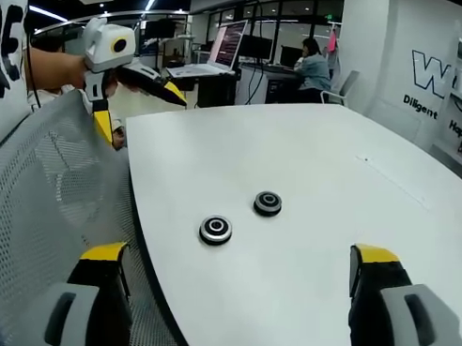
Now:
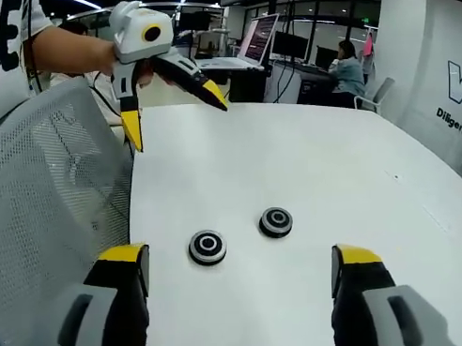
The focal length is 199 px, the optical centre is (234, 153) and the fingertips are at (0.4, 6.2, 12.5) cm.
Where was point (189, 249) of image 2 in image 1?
[199, 233]
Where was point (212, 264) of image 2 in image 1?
[221, 243]
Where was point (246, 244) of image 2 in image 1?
[246, 223]
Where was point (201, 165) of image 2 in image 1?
[187, 164]
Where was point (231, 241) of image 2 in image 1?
[234, 222]
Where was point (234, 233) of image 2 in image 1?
[234, 215]
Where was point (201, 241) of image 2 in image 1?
[210, 224]
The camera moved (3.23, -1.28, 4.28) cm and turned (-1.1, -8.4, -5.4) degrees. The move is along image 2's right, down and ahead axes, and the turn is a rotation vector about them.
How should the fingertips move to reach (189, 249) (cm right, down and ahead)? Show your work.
Same point in image 1: (199, 233)
Lens distortion: large, but it mostly cancels out here
Without the rotation = (199, 233) rotated by (1.1, 8.4, 5.4) degrees = (222, 225)
Shift in x = 222 - 189 = 33 px
Pixels from centre = 222 - 234 = -12 px
Depth = (focal length * move right - pixels from centre * move ahead) / shift = (199 * 3.23 - (-12) * 4.28) / 33 = (642.77 - (-51.36)) / 33 = 694.13 / 33 = 21.0 cm
Right of the camera: about -5.4 cm
Down from the camera: about 11.4 cm
Offset = (right, down, depth) - fingertips = (-5.4, 11.4, 21.0) - (0.4, 6.2, 12.5) = (-5.8, 5.2, 8.5) cm
Would closing now pinch that exact spot? no
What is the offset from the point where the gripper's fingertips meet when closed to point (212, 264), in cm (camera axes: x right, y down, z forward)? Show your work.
Same point in image 1: (221, 243)
Lens distortion: large, but it mostly cancels out here
Without the rotation = (221, 243) rotated by (1.1, 8.4, 5.4) degrees = (242, 238)
Shift in x = 242 - 212 = 30 px
Pixels from centre = 242 - 234 = 8 px
Depth = (focal length * move right - pixels from centre * move ahead) / shift = (199 * 3.23 - 8 * 4.28) / 30 = (642.77 - 34.24) / 30 = 608.53 / 30 = 20.3 cm
Right of the camera: about -2.6 cm
Down from the camera: about 12.8 cm
Offset = (right, down, depth) - fingertips = (-2.6, 12.8, 20.3) - (0.4, 6.2, 12.5) = (-3.0, 6.6, 7.8) cm
Would closing now pinch that exact spot? no
